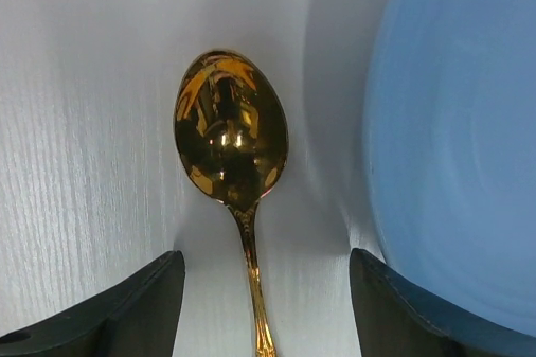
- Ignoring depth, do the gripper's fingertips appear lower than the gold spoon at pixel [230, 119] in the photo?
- Yes
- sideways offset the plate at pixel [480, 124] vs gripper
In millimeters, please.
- 70 millimeters right
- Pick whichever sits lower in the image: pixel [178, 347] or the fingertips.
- Pixel [178, 347]
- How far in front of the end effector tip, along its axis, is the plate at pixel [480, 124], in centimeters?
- About 2.7 centimeters
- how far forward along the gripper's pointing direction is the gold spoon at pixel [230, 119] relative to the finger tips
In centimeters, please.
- About 0.7 centimeters
